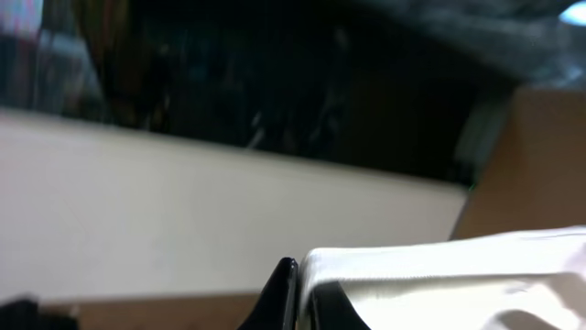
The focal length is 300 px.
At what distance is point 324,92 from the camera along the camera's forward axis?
2.514ft

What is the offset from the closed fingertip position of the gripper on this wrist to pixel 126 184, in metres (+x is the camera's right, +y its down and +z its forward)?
(-0.347, 0.006, 0.515)

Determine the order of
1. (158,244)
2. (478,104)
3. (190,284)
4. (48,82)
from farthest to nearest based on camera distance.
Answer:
(478,104) → (190,284) → (158,244) → (48,82)

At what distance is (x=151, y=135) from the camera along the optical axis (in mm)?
633

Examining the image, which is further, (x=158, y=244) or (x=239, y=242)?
(x=239, y=242)

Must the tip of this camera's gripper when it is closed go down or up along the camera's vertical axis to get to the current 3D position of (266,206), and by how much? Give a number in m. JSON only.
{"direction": "down", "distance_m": 0.071}

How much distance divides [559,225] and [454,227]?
1.082 ft

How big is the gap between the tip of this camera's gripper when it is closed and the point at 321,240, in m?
0.798

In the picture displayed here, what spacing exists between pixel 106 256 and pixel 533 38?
1.410 metres

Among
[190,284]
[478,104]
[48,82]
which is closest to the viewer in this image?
[48,82]

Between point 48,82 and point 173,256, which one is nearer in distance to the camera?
point 48,82

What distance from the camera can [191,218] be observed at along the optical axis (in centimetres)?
68.9

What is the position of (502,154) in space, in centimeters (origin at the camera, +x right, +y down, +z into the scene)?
(70.6, -3.8, 100.6)

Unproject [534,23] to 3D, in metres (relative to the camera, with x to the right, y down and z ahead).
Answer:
(0.791, -0.470, 0.974)

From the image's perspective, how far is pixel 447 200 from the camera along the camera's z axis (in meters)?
1.038

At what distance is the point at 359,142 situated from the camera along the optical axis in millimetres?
862

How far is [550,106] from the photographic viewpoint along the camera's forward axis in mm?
905

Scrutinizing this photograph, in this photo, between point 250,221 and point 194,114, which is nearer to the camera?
point 194,114

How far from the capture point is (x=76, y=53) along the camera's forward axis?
0.545 meters

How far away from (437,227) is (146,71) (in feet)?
3.362

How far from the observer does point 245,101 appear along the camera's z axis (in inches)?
27.34

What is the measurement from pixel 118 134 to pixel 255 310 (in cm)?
64.1

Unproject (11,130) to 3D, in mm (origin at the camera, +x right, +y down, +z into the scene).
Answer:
(-491, -60, 510)

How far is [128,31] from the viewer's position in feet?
1.855

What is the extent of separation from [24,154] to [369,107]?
773 mm

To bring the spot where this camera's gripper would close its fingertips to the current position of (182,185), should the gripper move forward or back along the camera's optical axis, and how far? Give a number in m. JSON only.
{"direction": "forward", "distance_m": 0.561}

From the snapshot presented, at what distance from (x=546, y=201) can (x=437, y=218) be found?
31.0 centimetres
